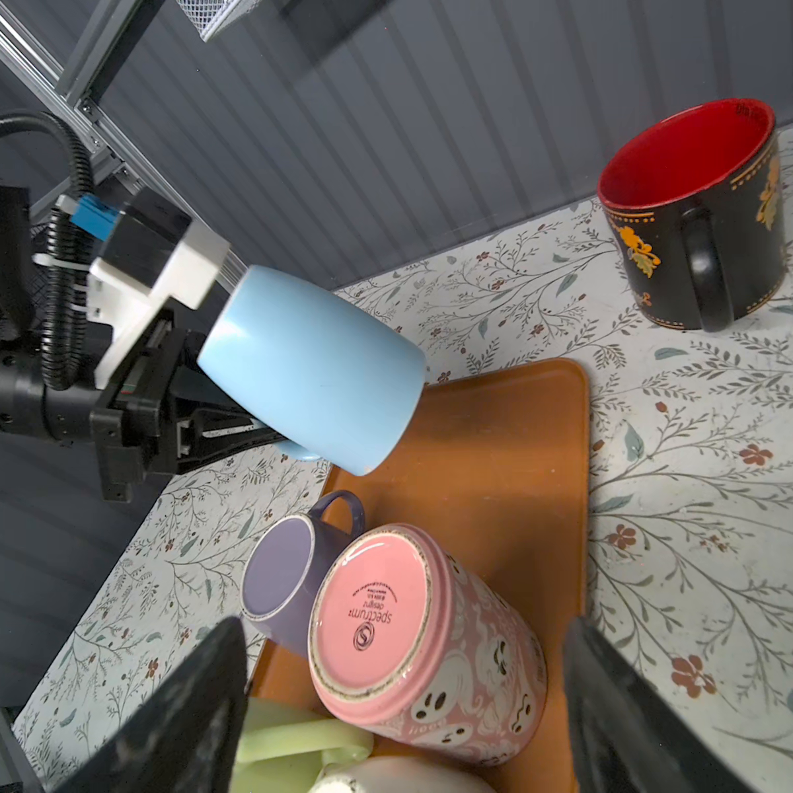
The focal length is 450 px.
If I'm facing the camera, should I look to my right or left of the base-up blue mug seen at (324, 373) to find the black mug seen at (676, 160)?
Answer: Left.
In the picture, is moving to the black mug seen at (676, 160) from the centre a move away from or towards the right edge?
Answer: Towards.
Which statement about distance from the camera is false: the black mug seen at (676, 160) is nearer or the base-up blue mug seen at (324, 373) is nearer?
Answer: The black mug is nearer.
